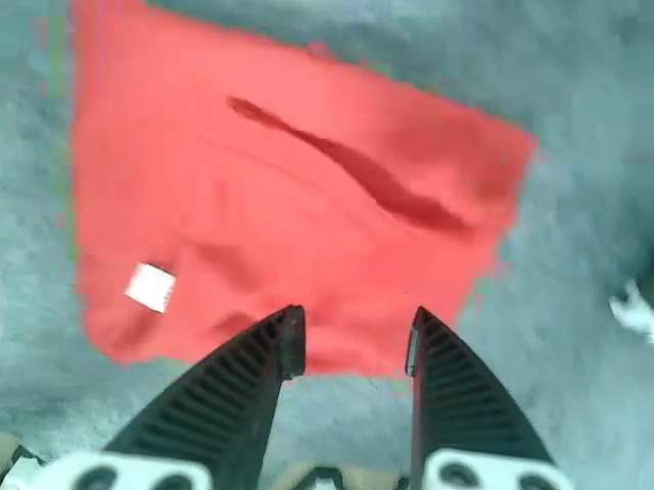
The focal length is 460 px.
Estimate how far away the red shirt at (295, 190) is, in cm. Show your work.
Real span ≈ 19.0 cm
Edge pixels: (72, 177), (516, 204)
Span in the image = √((516 - 72)² + (204 - 177)²) = 445 px
Distance from the camera = focal length × real span / span in the image = 460 × 19.0 / 445 = 19.6 cm
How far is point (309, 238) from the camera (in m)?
0.213
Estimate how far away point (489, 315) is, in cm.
22.8
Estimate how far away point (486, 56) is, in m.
0.178
